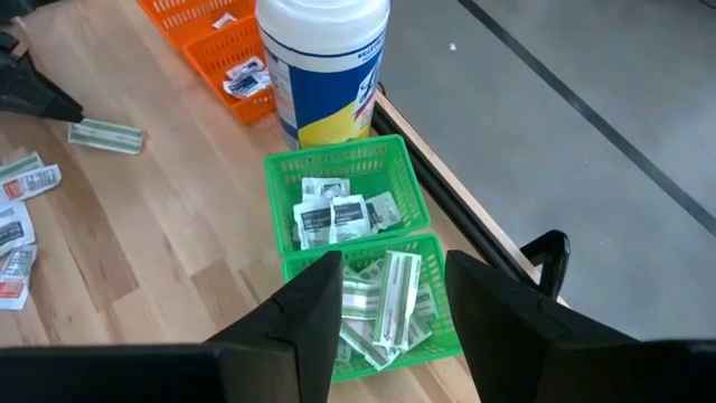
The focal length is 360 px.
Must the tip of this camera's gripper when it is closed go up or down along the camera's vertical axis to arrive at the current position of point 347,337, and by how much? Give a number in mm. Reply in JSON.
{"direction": "down", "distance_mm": 107}

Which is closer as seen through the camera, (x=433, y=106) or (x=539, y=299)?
(x=539, y=299)

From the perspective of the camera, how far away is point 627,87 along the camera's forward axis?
1.749m

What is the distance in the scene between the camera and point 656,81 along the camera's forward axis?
1787 millimetres

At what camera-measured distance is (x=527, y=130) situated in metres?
1.578

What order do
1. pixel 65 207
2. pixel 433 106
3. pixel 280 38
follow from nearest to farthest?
1. pixel 280 38
2. pixel 65 207
3. pixel 433 106

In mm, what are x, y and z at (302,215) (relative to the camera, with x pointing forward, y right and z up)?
(386, -66, -16)

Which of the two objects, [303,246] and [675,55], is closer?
[303,246]

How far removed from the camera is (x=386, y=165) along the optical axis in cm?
43.5

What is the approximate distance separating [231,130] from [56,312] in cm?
26.0

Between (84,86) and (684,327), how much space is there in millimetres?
1811

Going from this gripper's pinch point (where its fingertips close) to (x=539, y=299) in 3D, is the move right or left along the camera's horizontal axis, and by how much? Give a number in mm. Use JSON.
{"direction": "right", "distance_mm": 25}

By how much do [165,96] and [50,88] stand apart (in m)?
0.113

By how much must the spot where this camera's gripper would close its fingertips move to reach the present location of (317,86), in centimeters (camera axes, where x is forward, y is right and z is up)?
(20.1, -5.1, 11.6)

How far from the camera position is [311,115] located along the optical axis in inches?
13.78

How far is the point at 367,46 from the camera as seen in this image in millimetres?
289

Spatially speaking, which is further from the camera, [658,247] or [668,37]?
[668,37]

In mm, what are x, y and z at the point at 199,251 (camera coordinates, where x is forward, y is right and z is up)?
(388, -178, -55)

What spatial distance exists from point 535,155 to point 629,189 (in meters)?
0.414

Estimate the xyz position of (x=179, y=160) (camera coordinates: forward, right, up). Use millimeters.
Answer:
(428, -221, 47)

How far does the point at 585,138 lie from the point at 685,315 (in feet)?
2.537

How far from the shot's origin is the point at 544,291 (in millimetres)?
371

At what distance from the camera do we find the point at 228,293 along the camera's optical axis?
372mm

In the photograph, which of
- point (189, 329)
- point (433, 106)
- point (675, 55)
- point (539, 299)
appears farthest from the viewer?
point (675, 55)

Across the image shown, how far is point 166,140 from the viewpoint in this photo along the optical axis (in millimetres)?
438

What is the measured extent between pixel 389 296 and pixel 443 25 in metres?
1.790

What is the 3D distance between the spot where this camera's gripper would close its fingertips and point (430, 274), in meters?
0.269
